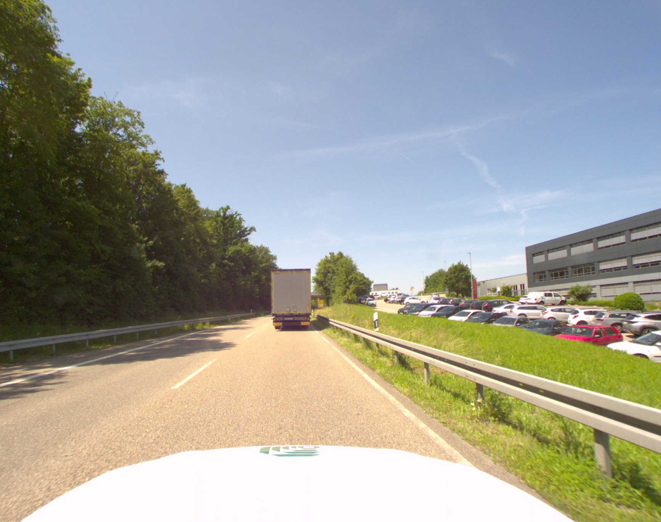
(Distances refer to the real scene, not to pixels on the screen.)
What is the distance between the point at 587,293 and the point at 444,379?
56998mm

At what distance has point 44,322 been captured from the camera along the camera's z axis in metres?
17.9

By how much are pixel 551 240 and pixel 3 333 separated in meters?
75.2

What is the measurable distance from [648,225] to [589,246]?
9.24 metres

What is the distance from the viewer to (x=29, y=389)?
6478mm

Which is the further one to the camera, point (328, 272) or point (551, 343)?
point (328, 272)

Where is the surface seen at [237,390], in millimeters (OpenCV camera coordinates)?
(-1746, 2352, 6467)

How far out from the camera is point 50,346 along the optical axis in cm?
1525

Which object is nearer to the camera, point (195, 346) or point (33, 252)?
point (195, 346)

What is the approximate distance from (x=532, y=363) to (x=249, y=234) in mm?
60651

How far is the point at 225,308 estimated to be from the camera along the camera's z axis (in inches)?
2317

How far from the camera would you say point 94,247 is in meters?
21.3

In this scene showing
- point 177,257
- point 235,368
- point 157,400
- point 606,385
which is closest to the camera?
point 157,400

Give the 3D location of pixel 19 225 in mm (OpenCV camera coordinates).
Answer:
(-15934, -1846, 17360)

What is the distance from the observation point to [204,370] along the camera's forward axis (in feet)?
28.0

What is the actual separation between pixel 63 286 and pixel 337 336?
48.7 ft

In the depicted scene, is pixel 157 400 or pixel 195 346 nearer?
pixel 157 400

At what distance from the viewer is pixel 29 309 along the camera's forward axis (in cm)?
1719

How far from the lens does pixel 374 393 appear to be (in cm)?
642

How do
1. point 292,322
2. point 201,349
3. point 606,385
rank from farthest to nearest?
point 292,322 > point 201,349 > point 606,385

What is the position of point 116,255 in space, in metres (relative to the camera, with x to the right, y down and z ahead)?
(-14.19, -0.41, 22.99)

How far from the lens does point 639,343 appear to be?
1737 centimetres

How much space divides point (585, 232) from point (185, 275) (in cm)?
5910
